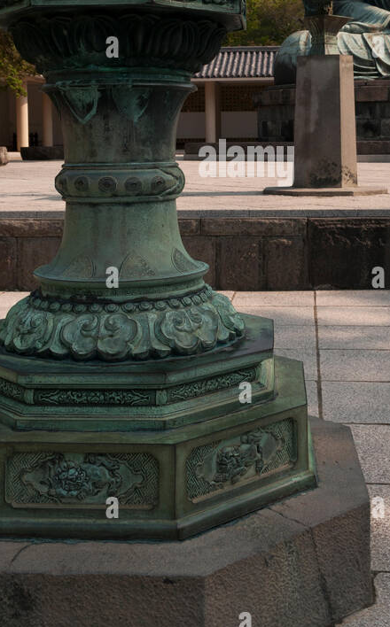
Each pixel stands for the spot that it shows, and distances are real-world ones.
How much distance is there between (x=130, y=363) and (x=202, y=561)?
0.47 m

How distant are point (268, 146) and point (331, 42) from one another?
7.93 meters

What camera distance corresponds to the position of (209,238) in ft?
18.2

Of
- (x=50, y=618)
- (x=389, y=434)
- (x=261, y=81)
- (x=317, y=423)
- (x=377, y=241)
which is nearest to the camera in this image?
(x=50, y=618)

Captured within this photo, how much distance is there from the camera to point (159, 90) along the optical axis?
6.85 ft

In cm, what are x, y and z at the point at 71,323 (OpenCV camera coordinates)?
(-30, 2, 206)

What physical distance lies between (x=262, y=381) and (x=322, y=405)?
1230 mm

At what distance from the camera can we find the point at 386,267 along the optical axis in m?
5.51

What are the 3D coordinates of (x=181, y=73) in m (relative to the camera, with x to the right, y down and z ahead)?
(-0.04, -0.62, 2.12)

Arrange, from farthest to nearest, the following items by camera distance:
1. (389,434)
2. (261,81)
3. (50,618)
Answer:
(261,81), (389,434), (50,618)

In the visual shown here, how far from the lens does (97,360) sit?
79.4 inches

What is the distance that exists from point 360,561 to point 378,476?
0.69 meters

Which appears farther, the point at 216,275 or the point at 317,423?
the point at 216,275

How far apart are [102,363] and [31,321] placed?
253 millimetres

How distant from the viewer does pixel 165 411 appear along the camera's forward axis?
1924 millimetres

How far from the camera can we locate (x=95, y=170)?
2.11 meters

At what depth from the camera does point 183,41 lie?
6.69 ft

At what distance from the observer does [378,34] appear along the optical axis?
14.5 meters

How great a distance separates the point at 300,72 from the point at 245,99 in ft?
68.0

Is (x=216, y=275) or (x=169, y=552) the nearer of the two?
(x=169, y=552)

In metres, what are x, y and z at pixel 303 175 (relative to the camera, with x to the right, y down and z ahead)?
(1.03, -1.31, 7.80)

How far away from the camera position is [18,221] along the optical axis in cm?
565

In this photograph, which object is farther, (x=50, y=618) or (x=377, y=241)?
(x=377, y=241)
